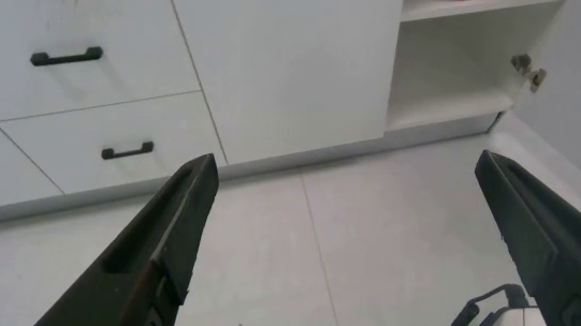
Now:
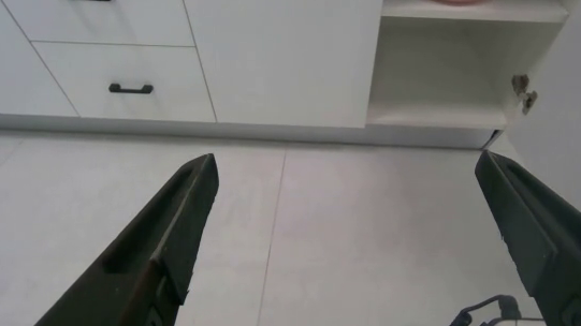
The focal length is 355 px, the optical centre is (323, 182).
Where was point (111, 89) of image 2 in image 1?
[103, 156]
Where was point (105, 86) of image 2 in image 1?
[97, 154]
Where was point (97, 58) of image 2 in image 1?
[83, 125]
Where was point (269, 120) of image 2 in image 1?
[284, 151]
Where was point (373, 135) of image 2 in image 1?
[385, 142]
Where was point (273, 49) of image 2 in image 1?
[288, 77]
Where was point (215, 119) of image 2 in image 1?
[226, 162]
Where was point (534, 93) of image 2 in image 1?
[541, 71]
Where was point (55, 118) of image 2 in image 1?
[30, 202]
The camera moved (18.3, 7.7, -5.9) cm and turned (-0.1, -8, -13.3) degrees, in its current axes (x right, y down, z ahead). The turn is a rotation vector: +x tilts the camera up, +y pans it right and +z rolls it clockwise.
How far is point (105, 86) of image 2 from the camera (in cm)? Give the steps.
In image 1: (97, 154)
Lens distortion: small
Without the rotation = (97, 154) rotated by (0.1, 8, 13.3) degrees = (172, 113)
Parallax in x = 172 − 105 = 67 px
Pixels from centre = 172 − 323 = -151 px
Depth = (focal length × move right − pixels from centre × move ahead) ÷ parallax = (355 × 18.3 − (-151) × (-5.9)) ÷ 67 = (6496.5 − 890.9) ÷ 67 = 5605.6 ÷ 67 = 83.7 cm
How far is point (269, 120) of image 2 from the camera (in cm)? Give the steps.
In image 1: (284, 151)
Lens distortion: small
Without the rotation = (284, 151) rotated by (0.1, 8, 13.3) degrees = (341, 148)
Parallax in x = 341 − 269 = 72 px
Pixels from centre = 341 − 323 = 18 px
Depth = (focal length × move right − pixels from centre × move ahead) ÷ parallax = (355 × 18.3 − 18 × (-5.9)) ÷ 72 = (6496.5 − (-106.2)) ÷ 72 = 6602.7 ÷ 72 = 91.7 cm
